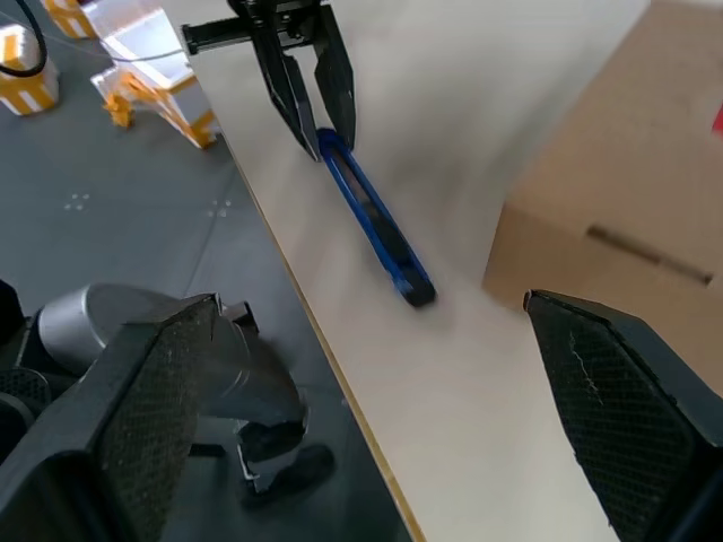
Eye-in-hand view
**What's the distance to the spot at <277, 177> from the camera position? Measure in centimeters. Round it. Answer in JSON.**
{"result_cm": 26}

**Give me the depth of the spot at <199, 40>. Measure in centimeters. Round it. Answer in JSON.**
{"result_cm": 23}

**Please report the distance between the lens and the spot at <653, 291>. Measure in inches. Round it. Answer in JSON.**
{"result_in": 5}

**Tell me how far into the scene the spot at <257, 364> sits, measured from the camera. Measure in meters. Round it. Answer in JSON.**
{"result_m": 0.47}

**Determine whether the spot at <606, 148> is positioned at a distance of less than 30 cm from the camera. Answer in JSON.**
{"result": true}

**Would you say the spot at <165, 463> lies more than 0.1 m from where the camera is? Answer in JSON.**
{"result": false}

